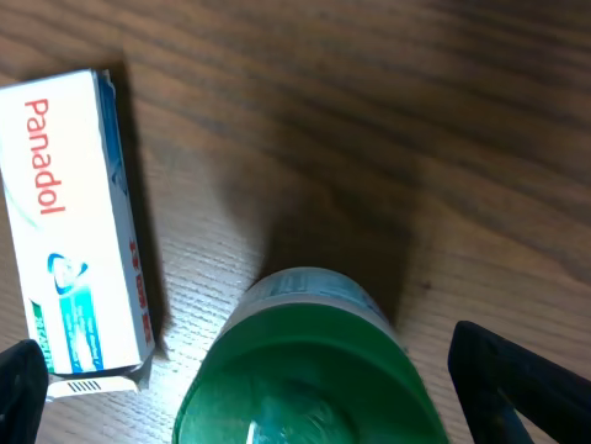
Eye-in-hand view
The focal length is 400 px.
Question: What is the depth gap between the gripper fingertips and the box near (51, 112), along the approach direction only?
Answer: Around 9.0 centimetres to go.

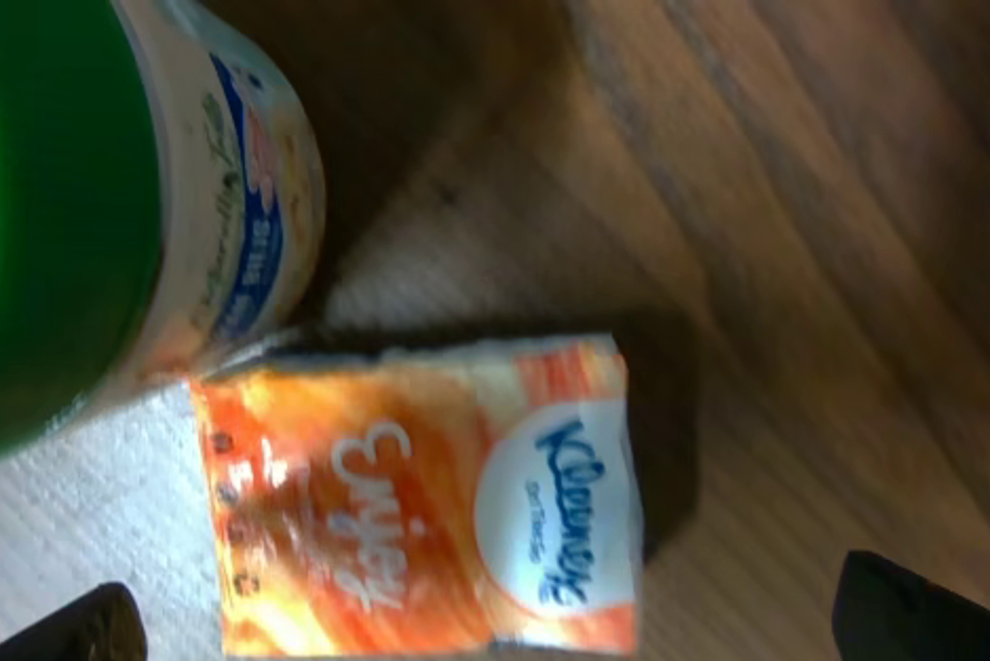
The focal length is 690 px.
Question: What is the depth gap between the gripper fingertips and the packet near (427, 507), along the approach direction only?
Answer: Around 1.8 centimetres to go.

